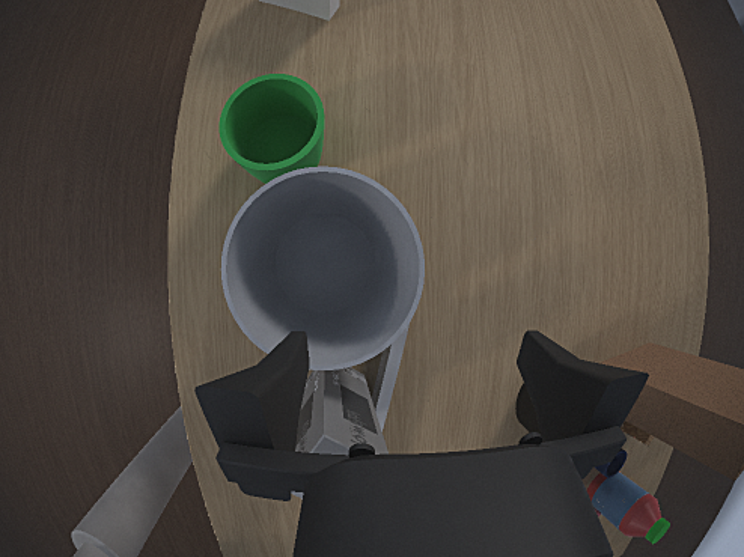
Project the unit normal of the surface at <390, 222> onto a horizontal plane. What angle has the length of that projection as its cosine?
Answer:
4 degrees
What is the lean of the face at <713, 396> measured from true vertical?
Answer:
0 degrees
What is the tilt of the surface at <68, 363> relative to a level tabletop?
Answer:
0 degrees
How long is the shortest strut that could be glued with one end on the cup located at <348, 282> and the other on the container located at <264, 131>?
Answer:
0.5 in
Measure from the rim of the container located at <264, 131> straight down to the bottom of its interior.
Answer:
2.1 in
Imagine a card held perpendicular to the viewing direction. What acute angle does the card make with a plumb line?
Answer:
81 degrees
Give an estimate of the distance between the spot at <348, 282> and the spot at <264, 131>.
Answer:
5.0 in
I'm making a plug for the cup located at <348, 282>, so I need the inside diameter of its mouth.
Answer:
3.6 in
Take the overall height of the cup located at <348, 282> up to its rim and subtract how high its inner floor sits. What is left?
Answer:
3.3 in
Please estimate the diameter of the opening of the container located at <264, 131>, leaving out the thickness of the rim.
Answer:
2.1 in
